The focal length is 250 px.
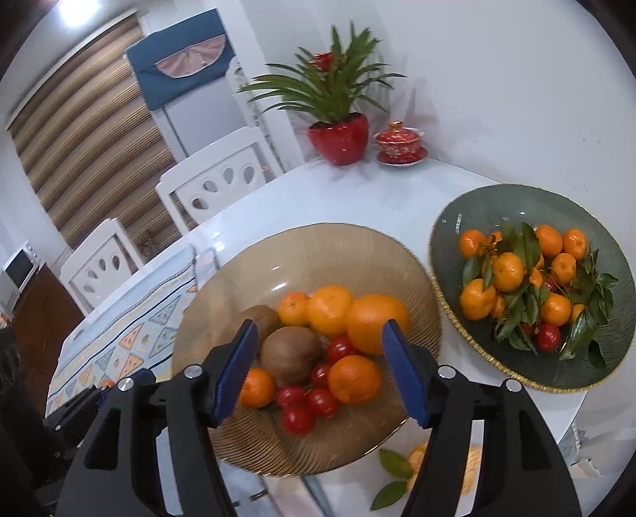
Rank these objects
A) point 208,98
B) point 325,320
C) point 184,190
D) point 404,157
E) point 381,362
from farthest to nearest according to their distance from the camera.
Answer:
point 208,98
point 184,190
point 404,157
point 325,320
point 381,362

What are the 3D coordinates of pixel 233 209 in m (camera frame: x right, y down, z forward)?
(-0.218, -0.136, 0.599)

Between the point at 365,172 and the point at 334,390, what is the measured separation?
471 millimetres

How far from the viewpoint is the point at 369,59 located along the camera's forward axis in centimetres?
43.2

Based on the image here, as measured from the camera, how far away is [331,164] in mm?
612

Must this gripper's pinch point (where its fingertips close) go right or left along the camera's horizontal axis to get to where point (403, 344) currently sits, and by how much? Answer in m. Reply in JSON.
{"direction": "right", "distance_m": 0.033}

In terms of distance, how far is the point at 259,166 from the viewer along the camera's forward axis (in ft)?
2.294

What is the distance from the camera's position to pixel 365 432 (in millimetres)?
152

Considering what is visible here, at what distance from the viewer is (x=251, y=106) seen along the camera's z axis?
0.727 metres

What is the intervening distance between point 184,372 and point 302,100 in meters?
0.565

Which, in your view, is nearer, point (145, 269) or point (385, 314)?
point (385, 314)

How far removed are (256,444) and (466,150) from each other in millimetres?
576

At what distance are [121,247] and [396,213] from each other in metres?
0.836

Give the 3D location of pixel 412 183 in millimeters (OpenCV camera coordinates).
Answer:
(184, -154, 439)

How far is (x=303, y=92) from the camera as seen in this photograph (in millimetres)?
454

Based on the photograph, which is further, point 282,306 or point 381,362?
point 282,306

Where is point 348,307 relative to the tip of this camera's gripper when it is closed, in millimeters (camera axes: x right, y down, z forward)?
(28, 7, 105)

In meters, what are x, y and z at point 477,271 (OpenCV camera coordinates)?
(0.164, 0.009, 0.216)

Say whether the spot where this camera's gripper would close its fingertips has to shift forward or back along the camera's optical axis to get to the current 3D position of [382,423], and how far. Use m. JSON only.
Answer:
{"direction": "forward", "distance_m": 0.021}

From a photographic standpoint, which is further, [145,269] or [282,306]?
[145,269]

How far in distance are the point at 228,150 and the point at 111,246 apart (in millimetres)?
509

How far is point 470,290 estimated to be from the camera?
19.1 centimetres

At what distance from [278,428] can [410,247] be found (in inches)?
10.90

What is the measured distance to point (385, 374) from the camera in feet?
0.658

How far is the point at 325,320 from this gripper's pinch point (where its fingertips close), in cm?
10.5

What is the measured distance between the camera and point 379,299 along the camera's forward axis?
0.202 meters

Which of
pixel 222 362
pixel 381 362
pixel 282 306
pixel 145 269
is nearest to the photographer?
pixel 222 362
